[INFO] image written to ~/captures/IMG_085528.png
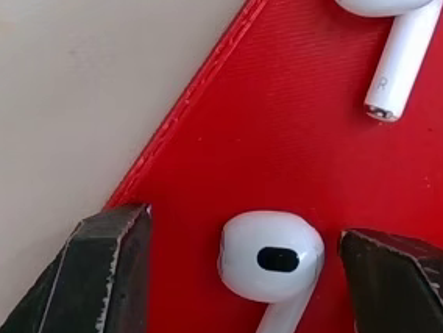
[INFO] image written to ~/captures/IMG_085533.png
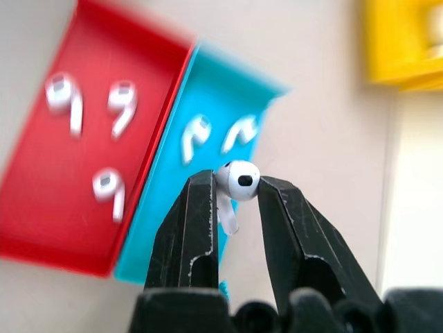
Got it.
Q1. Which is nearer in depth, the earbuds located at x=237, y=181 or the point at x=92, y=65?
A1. The earbuds located at x=237, y=181

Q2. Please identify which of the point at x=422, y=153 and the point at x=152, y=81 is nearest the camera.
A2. The point at x=152, y=81

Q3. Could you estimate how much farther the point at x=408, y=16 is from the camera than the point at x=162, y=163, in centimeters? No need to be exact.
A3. 11 centimetres

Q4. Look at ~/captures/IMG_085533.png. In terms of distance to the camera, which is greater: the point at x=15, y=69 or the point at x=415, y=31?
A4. The point at x=415, y=31

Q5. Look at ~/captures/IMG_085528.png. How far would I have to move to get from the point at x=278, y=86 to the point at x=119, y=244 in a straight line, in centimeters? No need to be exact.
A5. 3 centimetres

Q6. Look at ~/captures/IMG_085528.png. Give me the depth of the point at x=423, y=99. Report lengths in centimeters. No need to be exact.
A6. 10 centimetres

